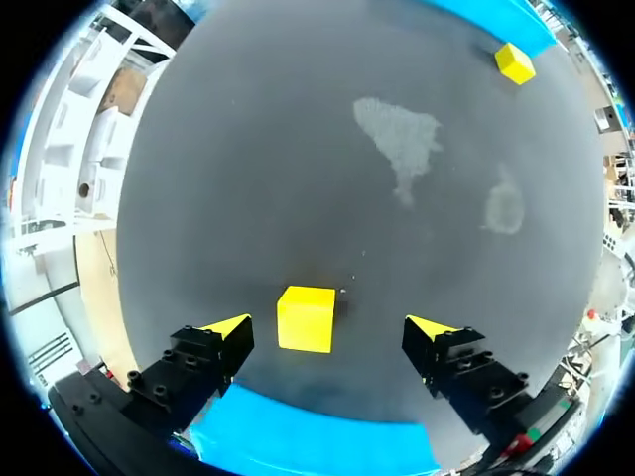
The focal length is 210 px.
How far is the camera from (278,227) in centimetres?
12.7

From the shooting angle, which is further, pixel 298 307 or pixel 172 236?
pixel 172 236

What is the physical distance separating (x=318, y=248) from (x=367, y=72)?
5.11 inches

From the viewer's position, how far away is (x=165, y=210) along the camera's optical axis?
0.431 ft

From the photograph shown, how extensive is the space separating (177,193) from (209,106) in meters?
0.074

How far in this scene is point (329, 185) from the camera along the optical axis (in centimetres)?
12.2

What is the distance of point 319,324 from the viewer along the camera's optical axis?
10.3 cm

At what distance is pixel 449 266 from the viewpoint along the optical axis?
122 mm

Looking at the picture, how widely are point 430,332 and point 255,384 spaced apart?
15.3 centimetres

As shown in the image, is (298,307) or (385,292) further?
(385,292)

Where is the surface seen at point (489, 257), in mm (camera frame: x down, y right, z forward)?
(11, 119, 119)

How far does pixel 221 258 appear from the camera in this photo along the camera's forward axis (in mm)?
132

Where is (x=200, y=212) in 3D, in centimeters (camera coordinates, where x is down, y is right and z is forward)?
(-2.1, -9.1, 13.0)

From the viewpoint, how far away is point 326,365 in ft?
0.448

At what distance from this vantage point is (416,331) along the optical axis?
0.088 metres

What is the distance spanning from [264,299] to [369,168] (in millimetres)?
109

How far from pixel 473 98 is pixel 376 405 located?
27.0 centimetres

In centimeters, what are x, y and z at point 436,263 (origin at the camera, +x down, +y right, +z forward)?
(1.4, 7.1, 12.3)

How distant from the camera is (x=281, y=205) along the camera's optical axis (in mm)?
125

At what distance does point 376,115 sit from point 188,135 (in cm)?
14.3
